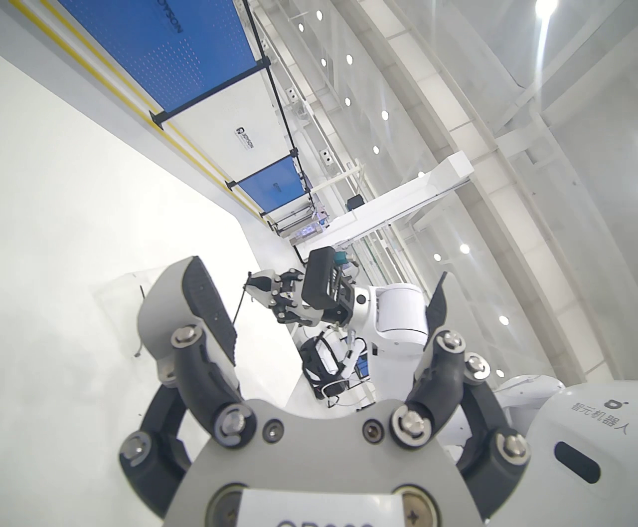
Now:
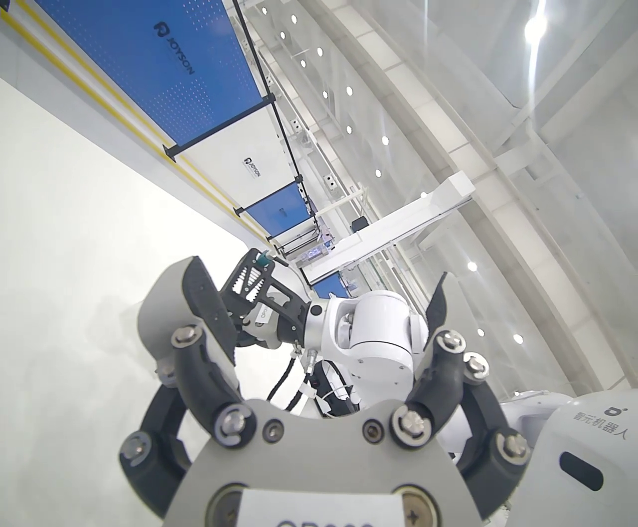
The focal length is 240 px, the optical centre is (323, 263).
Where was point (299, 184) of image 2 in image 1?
[294, 159]
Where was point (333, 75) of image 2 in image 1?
[333, 41]
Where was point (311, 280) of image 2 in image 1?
[304, 258]
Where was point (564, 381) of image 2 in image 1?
[546, 362]
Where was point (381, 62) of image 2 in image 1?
[384, 30]
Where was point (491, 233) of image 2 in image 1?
[486, 216]
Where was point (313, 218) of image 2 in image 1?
[308, 195]
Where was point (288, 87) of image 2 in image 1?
[284, 53]
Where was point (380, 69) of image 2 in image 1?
[383, 37]
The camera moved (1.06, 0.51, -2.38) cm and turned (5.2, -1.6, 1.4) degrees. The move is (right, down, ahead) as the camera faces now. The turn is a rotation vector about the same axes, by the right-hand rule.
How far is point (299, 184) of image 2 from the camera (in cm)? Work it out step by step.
In image 1: (294, 159)
Lens distortion: small
Corrected for the turn = (294, 159) rotated by (-5.2, 1.6, -1.4) degrees = (299, 185)
Parallax in y = 185 - 184 = 1 px, too small to triangulate
Depth ≈ 373.2 cm
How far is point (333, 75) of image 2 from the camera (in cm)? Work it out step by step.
In image 1: (333, 41)
Lens distortion: too large to triangulate
Depth ≈ 537.3 cm
